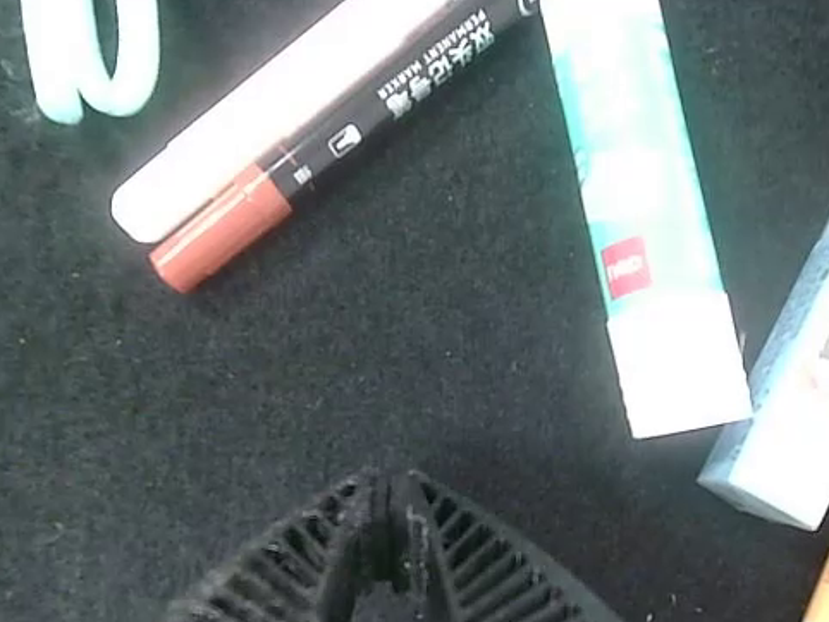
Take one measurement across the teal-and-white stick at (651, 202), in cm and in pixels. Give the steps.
Actual size ≈ 1.8 cm
Edges: (585, 217), (700, 192)
Size in the image = sqrt((700 - 585)^2 + (217 - 192)^2) = 118 px
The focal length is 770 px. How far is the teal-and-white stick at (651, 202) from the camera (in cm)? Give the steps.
Depth = focal length * actual size / size in the image = 770 * 1.8 / 118 = 11.7 cm
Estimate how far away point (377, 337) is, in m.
0.142
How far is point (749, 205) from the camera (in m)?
0.142
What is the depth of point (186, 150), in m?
0.136
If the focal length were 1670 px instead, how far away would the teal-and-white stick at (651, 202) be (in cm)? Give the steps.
Depth = focal length * actual size / size in the image = 1670 * 1.8 / 118 = 25.5 cm
